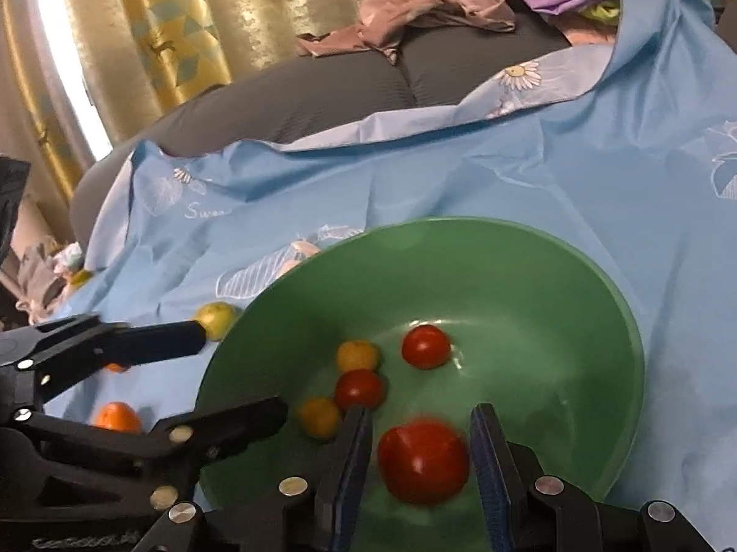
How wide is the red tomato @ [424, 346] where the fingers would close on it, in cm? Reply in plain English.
3.1 cm wide.
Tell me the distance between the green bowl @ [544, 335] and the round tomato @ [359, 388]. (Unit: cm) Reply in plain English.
Straight line: 11.3 cm.
